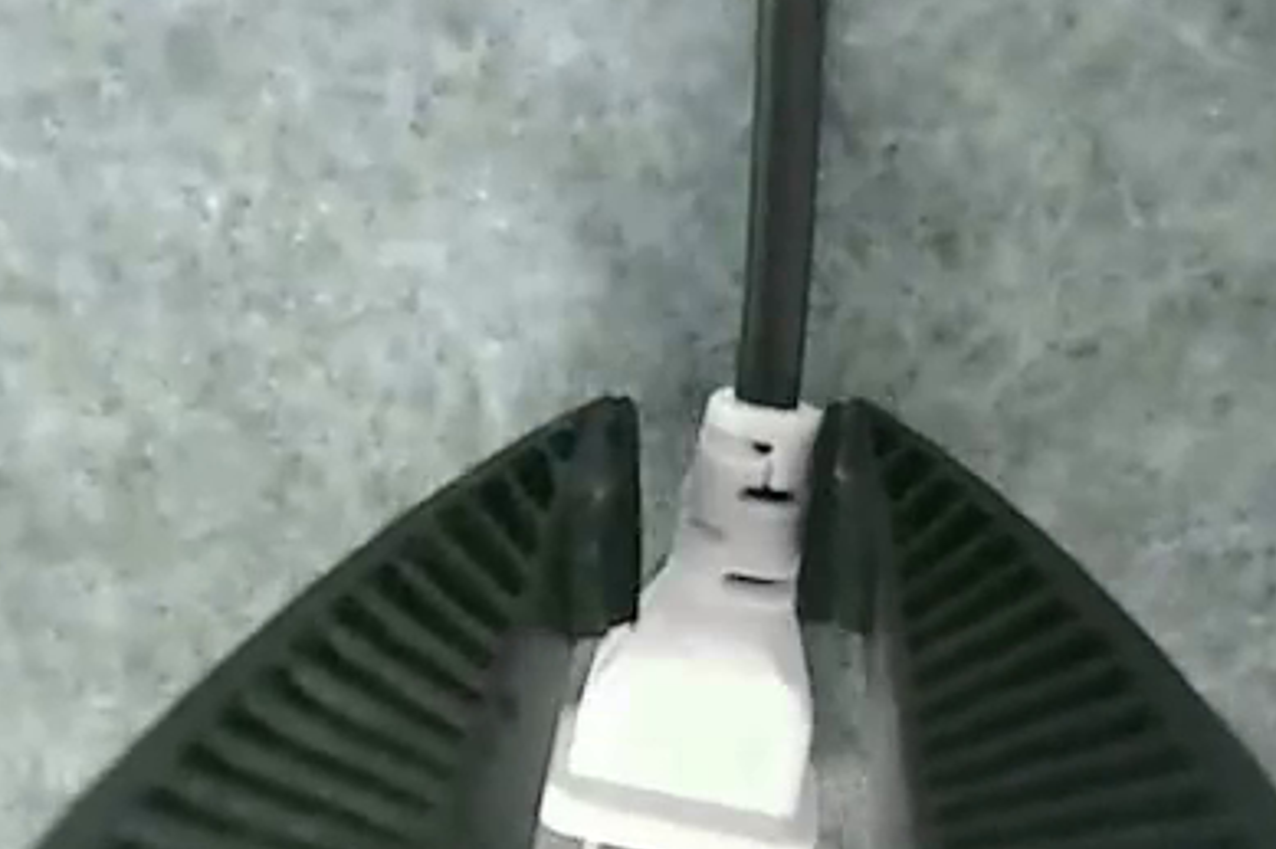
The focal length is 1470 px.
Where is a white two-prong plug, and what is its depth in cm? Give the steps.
Location: (680, 755)
Edges: (594, 658), (812, 707)
Span in the image = sqrt((812 - 594)^2 + (707 - 658)^2) = 223 px
Real span ≈ 1.9 cm
Depth = focal length * real span / span in the image = 1470 * 1.9 / 223 = 12.5 cm
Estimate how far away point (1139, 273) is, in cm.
12.5
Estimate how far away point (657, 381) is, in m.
0.128
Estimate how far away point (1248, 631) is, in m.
0.131
